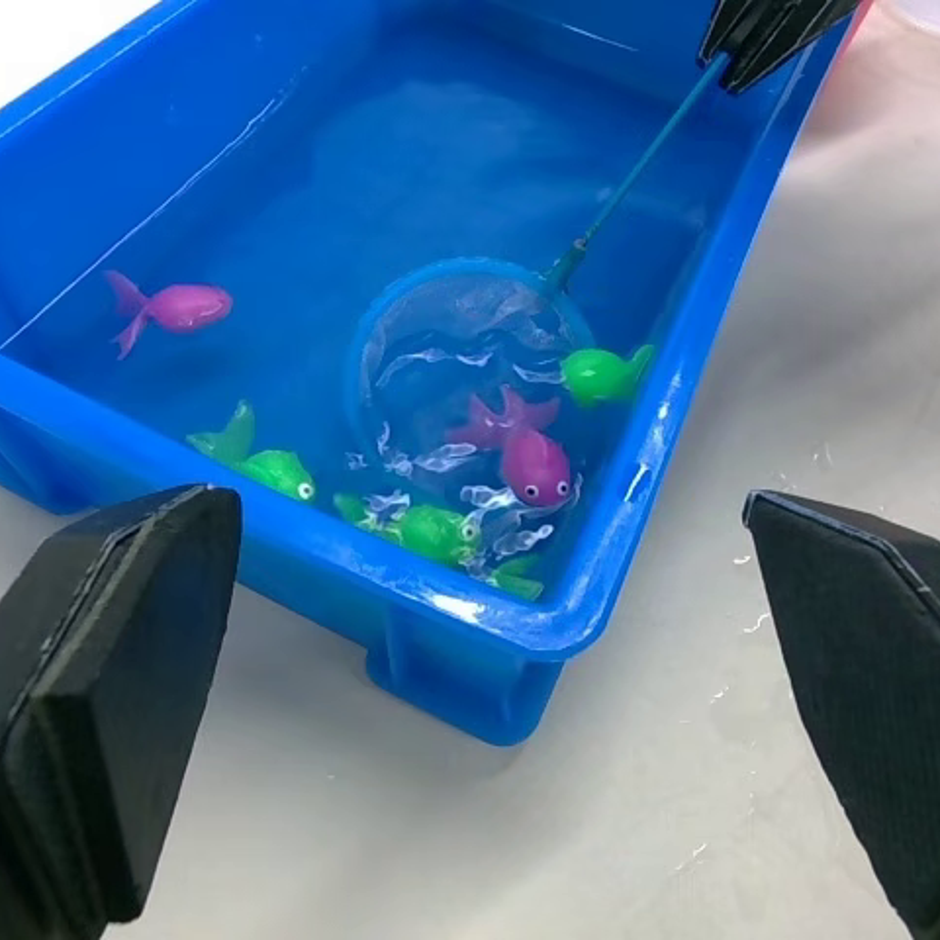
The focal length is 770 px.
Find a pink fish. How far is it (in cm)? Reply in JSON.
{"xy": [183, 308], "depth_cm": 22.0}
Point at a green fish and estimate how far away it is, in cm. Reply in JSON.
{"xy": [596, 373], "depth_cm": 21.1}
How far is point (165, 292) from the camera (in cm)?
22.3
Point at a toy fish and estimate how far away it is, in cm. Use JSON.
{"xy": [433, 533], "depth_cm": 19.1}
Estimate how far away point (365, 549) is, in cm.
13.9
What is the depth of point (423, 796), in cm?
18.4
